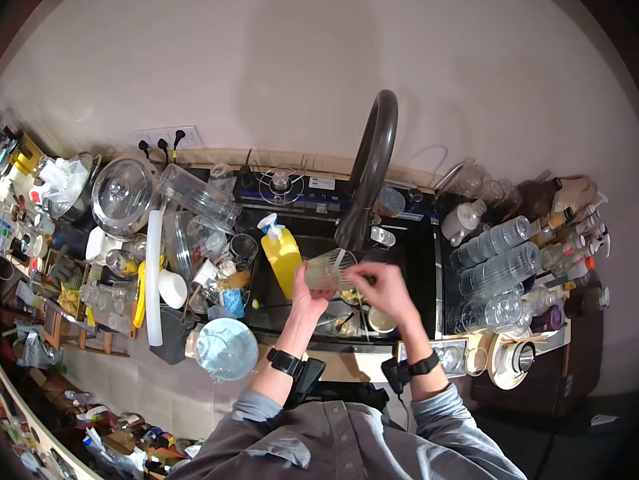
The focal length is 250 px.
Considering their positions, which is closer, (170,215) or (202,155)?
(170,215)

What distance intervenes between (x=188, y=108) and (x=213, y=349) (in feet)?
1.854

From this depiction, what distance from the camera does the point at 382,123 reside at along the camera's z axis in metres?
0.268

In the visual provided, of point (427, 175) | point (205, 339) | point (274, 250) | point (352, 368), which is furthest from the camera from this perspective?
point (427, 175)

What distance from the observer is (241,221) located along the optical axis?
643 millimetres

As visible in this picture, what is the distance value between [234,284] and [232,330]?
16.2 centimetres

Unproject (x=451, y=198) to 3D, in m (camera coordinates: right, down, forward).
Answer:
(0.390, -0.121, 0.641)

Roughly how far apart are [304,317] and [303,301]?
0.100 feet

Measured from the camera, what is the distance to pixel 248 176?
0.591m

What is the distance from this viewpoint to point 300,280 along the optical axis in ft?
1.574

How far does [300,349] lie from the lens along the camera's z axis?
404 mm

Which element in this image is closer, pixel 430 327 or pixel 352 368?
pixel 352 368

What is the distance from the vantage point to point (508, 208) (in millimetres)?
600

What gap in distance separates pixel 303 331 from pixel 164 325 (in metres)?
0.341

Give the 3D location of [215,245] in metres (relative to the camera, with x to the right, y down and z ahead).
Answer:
(-0.267, 0.014, 0.594)

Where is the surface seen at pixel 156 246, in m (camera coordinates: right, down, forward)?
(-0.380, 0.018, 0.483)

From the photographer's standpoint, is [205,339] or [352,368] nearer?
[205,339]

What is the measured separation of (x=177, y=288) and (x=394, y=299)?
1.433 ft

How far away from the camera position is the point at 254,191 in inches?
23.89

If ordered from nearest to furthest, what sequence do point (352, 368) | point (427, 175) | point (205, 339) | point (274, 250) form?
point (205, 339), point (352, 368), point (274, 250), point (427, 175)

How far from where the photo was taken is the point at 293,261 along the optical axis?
61.3cm

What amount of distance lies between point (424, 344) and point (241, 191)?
0.544 meters

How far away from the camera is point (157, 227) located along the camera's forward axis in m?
0.487
